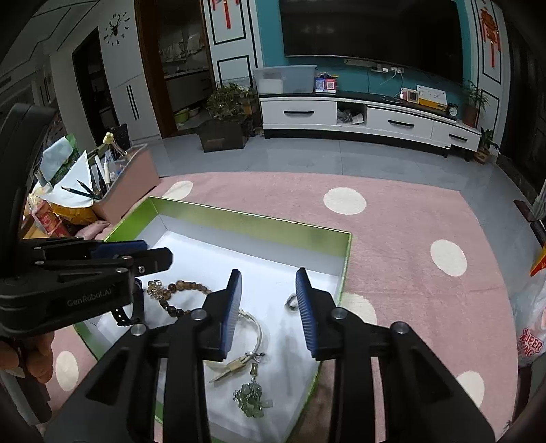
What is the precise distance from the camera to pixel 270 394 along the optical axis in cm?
14.1

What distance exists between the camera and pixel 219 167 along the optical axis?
1423 mm

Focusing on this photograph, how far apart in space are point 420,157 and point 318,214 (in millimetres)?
1613

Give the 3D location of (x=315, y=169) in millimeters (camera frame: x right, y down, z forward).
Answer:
(288, -328, 1277)

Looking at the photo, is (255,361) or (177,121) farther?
(177,121)

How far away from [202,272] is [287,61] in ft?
6.209

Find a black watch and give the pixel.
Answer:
(125, 313)

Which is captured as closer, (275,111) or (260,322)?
(260,322)

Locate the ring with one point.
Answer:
[292,301]

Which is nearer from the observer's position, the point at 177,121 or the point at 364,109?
the point at 364,109

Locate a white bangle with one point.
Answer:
(254, 327)

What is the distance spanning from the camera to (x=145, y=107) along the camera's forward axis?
1995mm

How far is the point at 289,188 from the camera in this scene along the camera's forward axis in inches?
14.45

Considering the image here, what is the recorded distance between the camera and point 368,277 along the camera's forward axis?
22.2cm

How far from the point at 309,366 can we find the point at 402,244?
20.0 cm

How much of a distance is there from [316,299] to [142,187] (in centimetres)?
45.5

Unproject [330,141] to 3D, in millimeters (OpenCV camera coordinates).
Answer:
(495, -652, 1579)

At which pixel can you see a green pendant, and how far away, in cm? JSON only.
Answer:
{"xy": [250, 395], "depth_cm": 13.5}

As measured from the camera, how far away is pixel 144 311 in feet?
0.693

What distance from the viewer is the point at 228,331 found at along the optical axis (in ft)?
0.260

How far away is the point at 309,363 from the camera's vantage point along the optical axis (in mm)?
160
